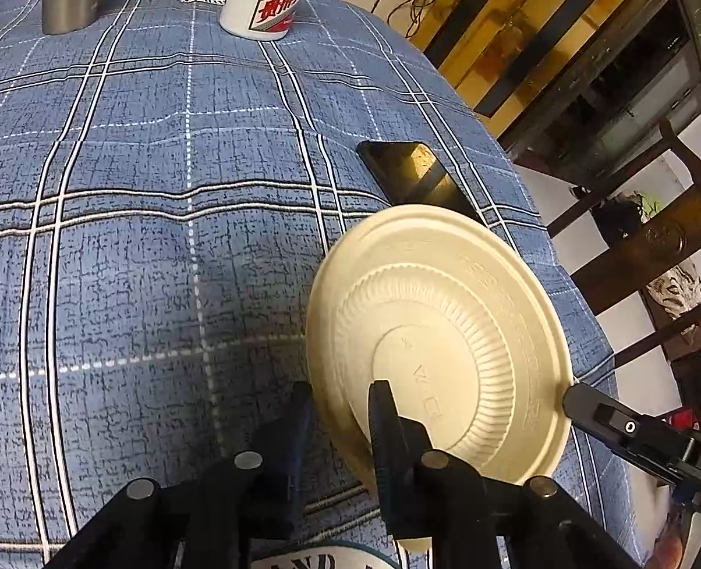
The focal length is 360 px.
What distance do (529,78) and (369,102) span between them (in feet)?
4.078

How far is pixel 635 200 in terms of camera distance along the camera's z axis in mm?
2673

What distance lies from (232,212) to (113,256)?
0.210 ft

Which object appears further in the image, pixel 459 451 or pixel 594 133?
pixel 594 133

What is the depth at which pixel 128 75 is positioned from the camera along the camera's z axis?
0.198 meters

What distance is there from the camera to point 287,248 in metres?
0.177

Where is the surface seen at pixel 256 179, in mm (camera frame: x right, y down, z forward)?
(-52, -59, 191)

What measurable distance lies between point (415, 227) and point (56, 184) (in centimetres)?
18.8

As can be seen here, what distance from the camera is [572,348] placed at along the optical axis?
241 mm

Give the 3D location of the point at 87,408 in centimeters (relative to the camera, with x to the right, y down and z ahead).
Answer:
(-10.4, 4.8, 10.7)

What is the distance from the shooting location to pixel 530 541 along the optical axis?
0.051m

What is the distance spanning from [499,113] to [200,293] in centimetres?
148.9

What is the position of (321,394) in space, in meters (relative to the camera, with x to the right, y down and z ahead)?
(-0.010, 0.036, 0.115)

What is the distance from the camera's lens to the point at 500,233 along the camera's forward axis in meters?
0.271

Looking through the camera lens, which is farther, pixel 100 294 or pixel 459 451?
pixel 459 451

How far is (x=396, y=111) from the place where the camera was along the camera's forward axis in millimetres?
306

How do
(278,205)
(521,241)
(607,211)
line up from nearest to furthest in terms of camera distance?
(278,205) < (521,241) < (607,211)

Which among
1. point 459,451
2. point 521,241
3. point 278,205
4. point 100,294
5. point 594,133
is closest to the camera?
point 100,294

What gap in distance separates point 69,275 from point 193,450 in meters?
0.095

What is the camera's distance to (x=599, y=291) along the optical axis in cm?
70.8

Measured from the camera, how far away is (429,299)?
18.6 cm

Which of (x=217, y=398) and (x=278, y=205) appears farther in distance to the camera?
(x=278, y=205)

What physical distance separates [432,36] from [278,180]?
53.27 inches
